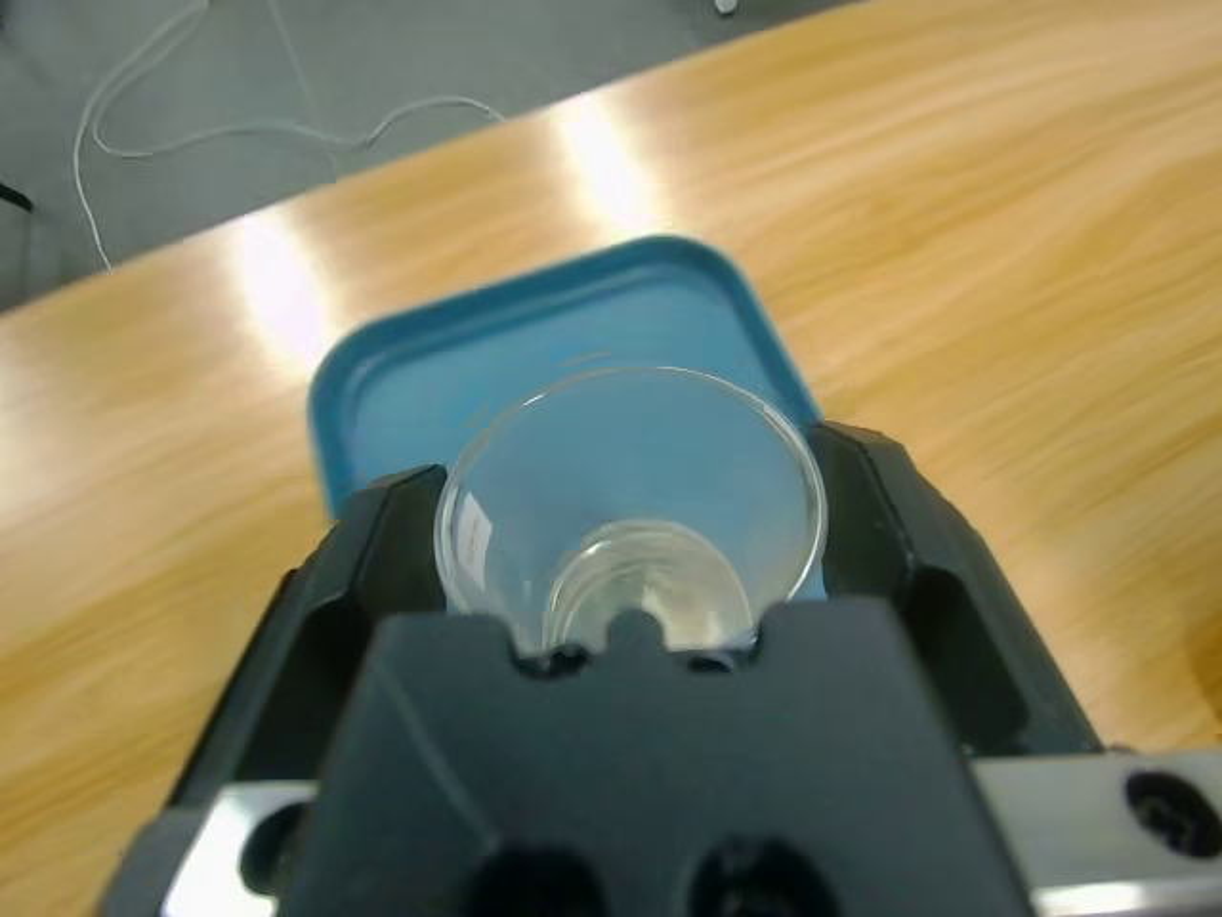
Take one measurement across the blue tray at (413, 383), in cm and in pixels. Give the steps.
Real size ≈ 17.3 cm
Opposite edges: (309, 409), (770, 325)
Apparent size = √((770 − 309)² + (409 − 325)²) = 469 px
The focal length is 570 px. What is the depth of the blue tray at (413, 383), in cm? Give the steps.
Depth = focal length × real size ÷ apparent size = 570 × 17.3 ÷ 469 = 21.0 cm
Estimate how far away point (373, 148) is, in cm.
131.3
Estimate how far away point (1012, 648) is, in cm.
6.5
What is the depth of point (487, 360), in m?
0.222
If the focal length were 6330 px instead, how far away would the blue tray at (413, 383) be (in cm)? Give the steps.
Depth = focal length × real size ÷ apparent size = 6330 × 17.3 ÷ 469 = 233.5 cm
